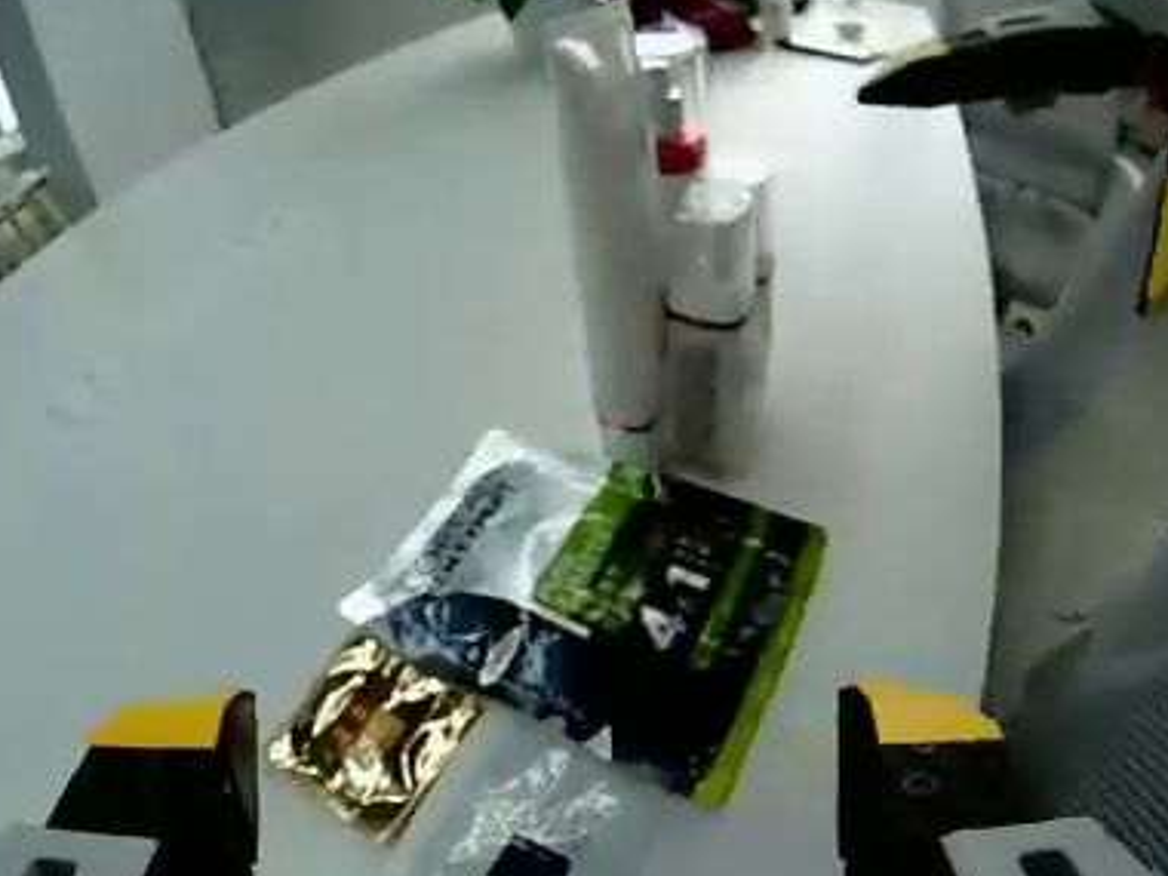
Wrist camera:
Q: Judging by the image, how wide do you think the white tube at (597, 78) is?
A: 2.6 cm
